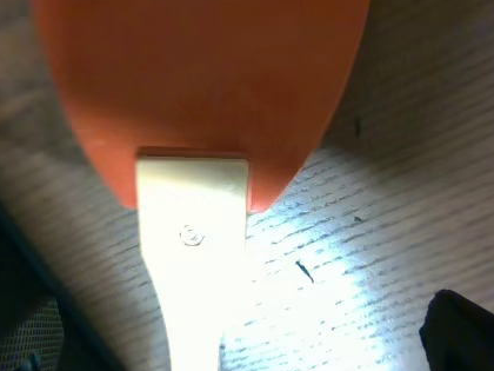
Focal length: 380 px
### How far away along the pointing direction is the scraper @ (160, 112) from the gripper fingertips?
2.8 centimeters

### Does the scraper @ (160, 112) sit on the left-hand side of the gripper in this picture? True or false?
True

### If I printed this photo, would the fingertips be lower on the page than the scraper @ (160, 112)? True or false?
True

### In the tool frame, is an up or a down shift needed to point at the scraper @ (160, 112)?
Up

